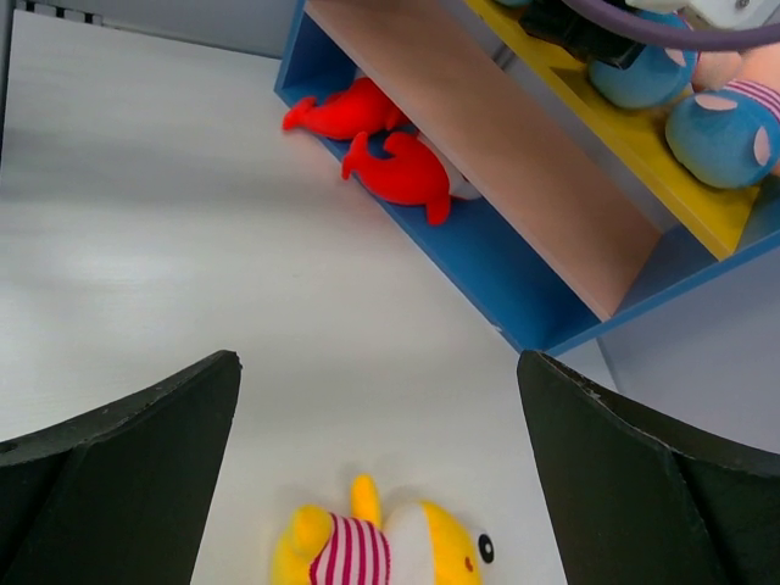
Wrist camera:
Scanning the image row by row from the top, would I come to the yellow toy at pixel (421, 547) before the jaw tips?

no

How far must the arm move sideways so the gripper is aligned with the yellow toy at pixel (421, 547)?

right 2.9 cm

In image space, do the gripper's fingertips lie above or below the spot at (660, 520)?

above

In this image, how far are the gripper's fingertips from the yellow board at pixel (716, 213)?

40.1 cm

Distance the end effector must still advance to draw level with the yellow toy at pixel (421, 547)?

1.0 cm

